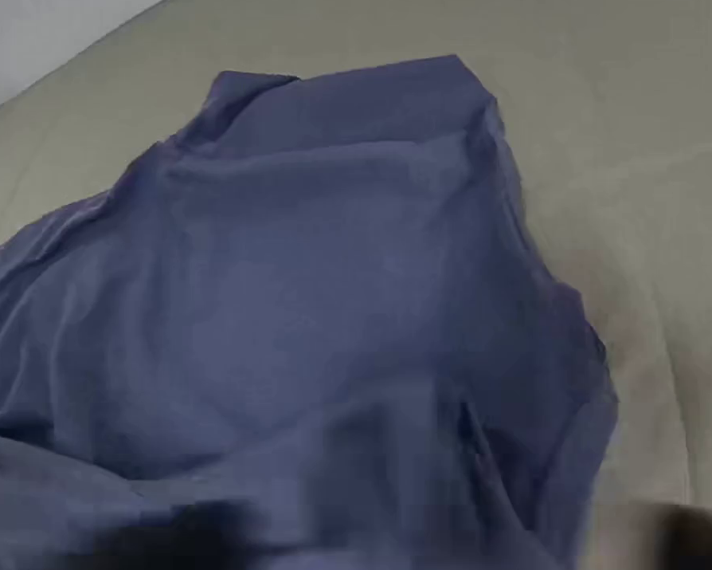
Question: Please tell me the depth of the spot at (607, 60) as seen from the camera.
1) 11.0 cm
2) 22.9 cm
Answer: 2

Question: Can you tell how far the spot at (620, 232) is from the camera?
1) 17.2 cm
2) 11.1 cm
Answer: 1

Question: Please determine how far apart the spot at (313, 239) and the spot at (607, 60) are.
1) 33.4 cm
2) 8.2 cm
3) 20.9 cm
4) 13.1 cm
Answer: 3

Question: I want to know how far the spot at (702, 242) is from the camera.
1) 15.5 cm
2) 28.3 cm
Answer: 1

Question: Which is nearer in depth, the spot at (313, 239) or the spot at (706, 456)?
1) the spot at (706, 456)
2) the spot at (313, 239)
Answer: 1

